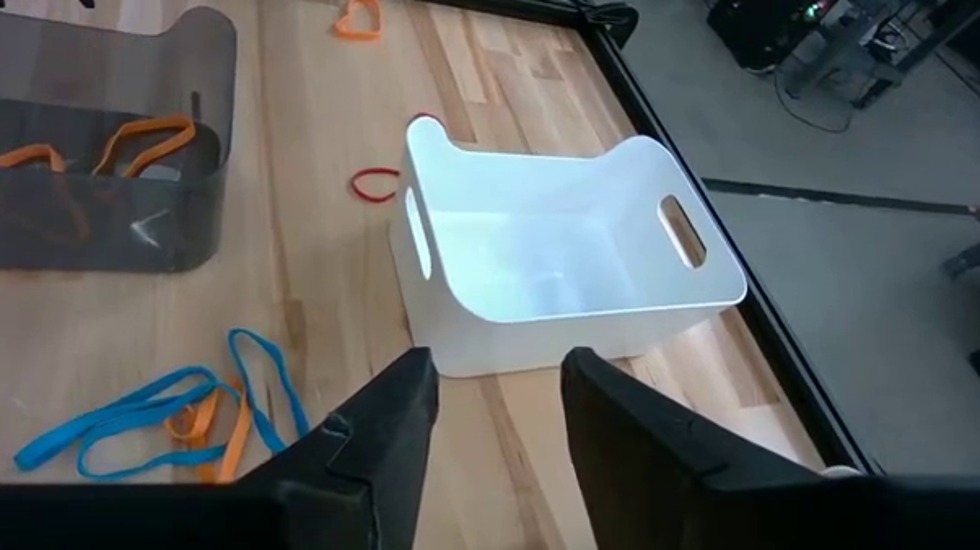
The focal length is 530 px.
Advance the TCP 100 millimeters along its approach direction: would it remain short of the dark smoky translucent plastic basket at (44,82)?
Yep.
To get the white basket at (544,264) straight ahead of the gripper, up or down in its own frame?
Down.
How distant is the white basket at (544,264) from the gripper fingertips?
Approx. 279 millimeters.
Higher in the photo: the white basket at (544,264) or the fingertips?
The white basket at (544,264).
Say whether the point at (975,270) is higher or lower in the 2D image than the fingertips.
Higher.
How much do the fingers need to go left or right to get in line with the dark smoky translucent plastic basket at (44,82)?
Left 261 millimeters.
